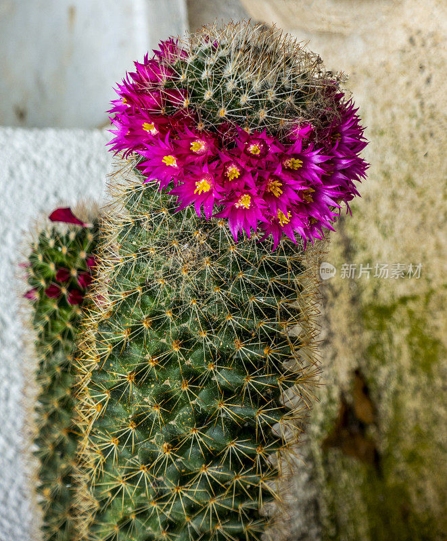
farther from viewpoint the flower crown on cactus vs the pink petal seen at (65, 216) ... The pink petal
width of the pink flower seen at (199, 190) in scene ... 1.5cm
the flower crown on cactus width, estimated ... 6.9cm
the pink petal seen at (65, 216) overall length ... 1.4cm
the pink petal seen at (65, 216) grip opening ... 0.6cm
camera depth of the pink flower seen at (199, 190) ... 15.9cm
